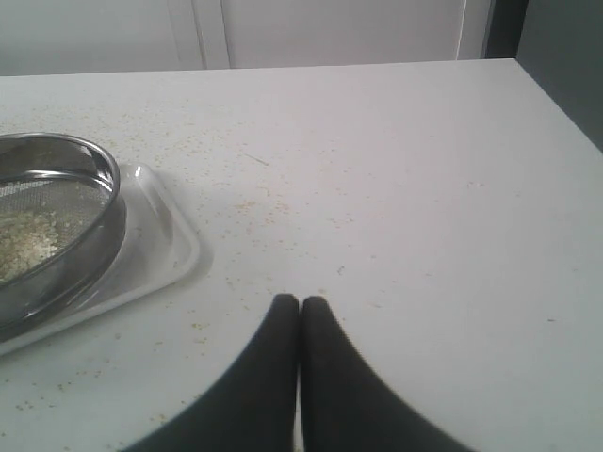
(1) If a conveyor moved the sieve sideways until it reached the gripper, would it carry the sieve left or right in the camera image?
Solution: Right
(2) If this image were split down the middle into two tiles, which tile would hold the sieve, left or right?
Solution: Left
